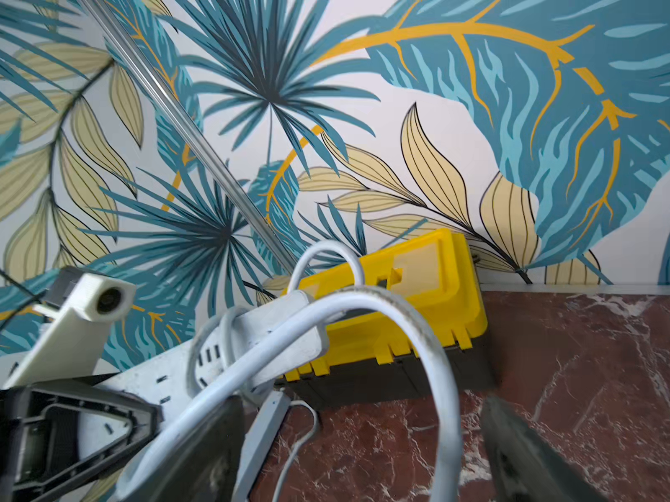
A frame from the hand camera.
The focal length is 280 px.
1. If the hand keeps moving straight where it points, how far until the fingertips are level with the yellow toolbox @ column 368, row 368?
21.3 cm along the approach axis.
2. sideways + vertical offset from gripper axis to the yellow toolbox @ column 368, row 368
Go 0.9 cm right and 22.3 cm down.
